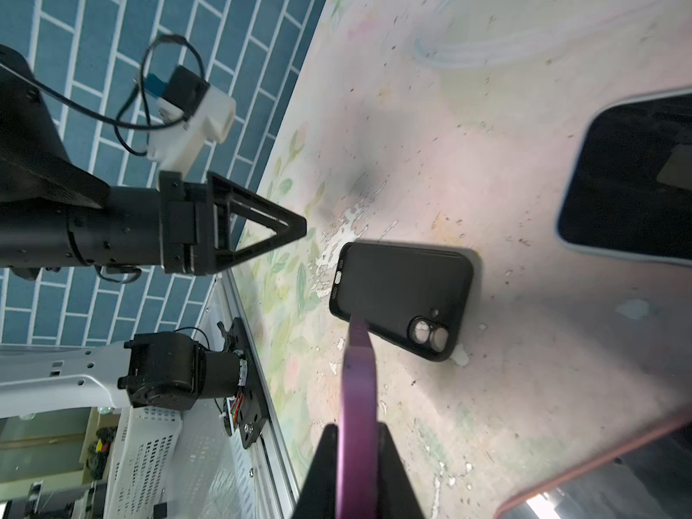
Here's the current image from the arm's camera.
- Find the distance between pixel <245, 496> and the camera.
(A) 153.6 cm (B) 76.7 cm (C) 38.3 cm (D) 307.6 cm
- C
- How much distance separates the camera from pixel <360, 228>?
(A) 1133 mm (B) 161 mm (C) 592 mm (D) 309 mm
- D
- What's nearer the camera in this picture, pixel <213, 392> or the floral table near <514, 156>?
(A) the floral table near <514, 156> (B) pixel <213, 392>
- A
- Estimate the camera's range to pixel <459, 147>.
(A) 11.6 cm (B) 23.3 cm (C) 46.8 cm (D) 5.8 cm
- B
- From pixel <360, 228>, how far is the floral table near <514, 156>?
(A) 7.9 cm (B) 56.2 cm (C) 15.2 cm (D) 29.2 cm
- C
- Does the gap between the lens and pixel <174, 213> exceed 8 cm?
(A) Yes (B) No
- A
